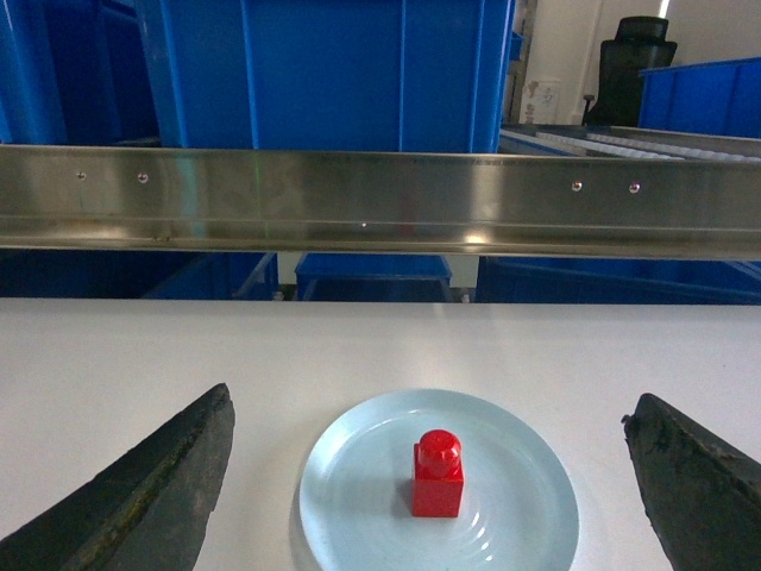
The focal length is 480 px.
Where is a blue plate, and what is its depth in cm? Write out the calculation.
Pixel: (358, 501)
Edge pixels: (301, 479), (570, 479)
Size in pixels = 570 − 301 = 269 px
True size ≈ 18.2 cm
Depth = focal length × true size / size in pixels = 480 × 18.2 / 269 = 32.5 cm
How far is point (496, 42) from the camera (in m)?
0.402
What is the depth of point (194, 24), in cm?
39.4
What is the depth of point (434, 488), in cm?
29.3
